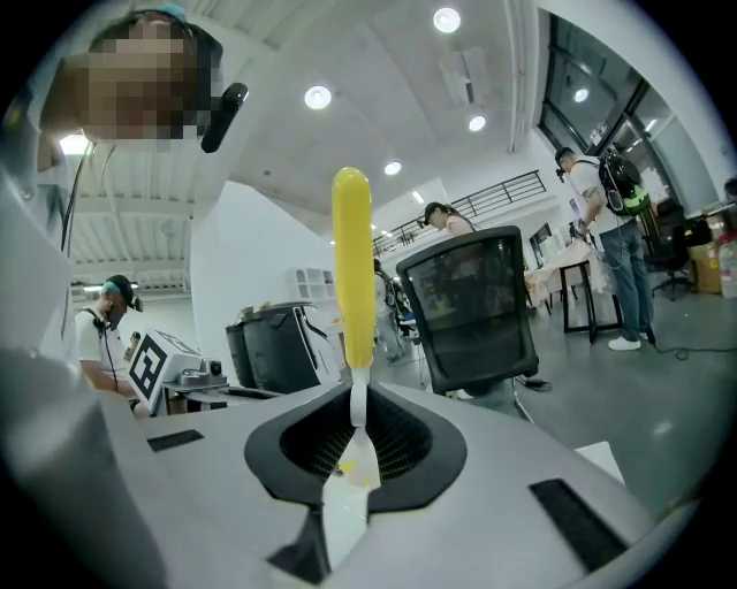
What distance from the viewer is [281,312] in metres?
1.33

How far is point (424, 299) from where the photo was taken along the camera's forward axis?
0.67m

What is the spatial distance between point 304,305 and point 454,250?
52.77 inches

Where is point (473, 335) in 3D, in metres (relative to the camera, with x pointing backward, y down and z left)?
(-0.646, 0.162, -0.449)

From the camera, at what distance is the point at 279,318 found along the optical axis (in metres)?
1.29

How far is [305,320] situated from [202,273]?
1.06 metres

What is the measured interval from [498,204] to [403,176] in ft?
11.03

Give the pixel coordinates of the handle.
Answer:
[350, 259]

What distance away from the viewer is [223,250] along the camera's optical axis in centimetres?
200.1

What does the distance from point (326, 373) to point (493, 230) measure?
1559 millimetres

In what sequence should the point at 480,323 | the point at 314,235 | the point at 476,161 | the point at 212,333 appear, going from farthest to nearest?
1. the point at 476,161
2. the point at 314,235
3. the point at 212,333
4. the point at 480,323

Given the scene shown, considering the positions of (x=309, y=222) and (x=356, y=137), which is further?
(x=309, y=222)

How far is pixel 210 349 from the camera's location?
121.8cm

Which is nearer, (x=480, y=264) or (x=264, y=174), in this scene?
(x=480, y=264)

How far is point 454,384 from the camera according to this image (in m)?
0.62

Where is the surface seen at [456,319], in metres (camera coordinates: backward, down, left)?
(-0.658, 0.094, -0.370)

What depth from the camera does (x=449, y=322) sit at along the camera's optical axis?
0.67 metres

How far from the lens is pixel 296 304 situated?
4.877ft
